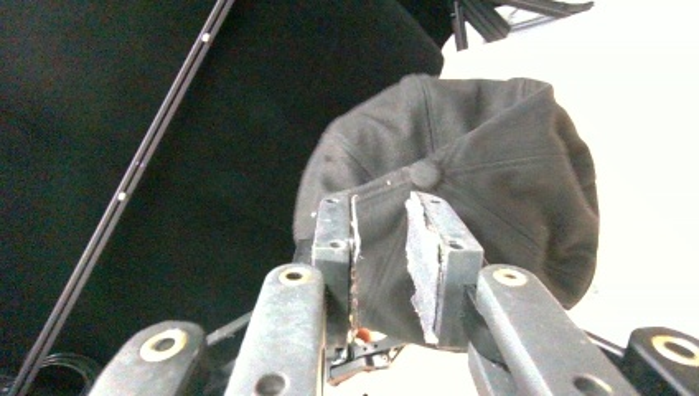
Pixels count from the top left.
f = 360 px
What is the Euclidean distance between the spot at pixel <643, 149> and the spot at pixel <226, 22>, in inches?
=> 42.6 in.
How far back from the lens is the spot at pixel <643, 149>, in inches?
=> 13.9 in.
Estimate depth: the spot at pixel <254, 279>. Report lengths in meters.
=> 1.283 m.
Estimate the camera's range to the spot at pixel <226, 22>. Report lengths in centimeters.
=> 106.7 cm.
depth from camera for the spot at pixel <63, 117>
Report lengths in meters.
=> 0.958 m.
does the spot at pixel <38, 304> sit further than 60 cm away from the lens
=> Yes.
